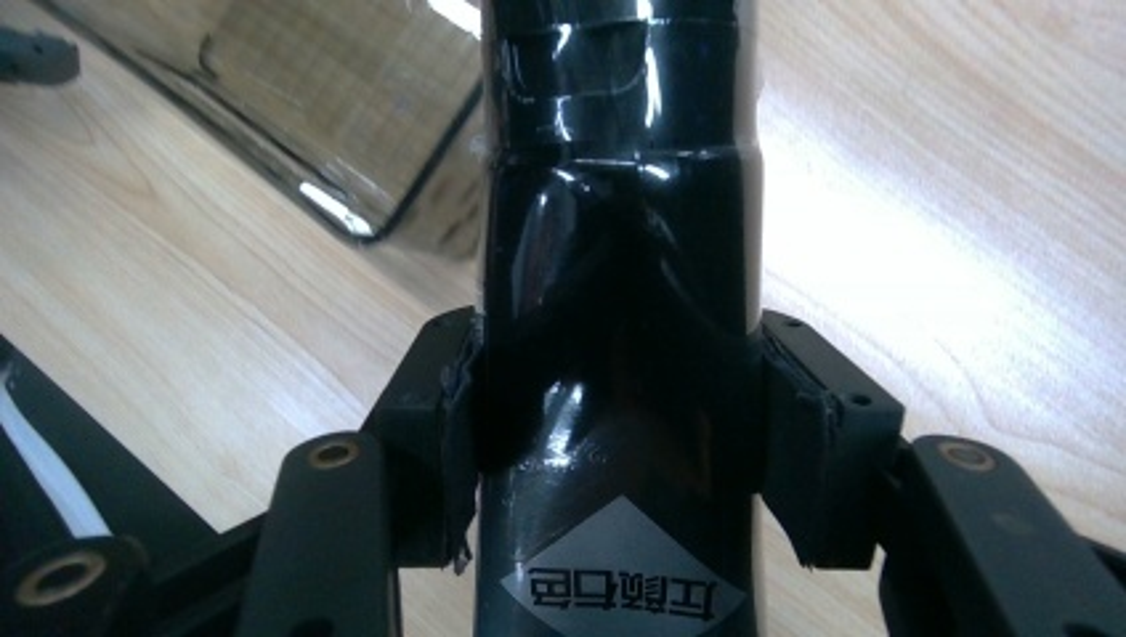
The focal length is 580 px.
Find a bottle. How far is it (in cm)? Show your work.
Position in the image: (620, 431)
Endpoints: (482, 318), (758, 318)
Size in pixels = 758 - 482 = 276 px
True size ~ 3.8 cm
Depth = focal length * true size / size in pixels = 580 * 3.8 / 276 = 8.0 cm
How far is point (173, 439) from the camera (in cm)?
24.8
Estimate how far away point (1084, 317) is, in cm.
18.6
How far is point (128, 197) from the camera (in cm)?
25.0
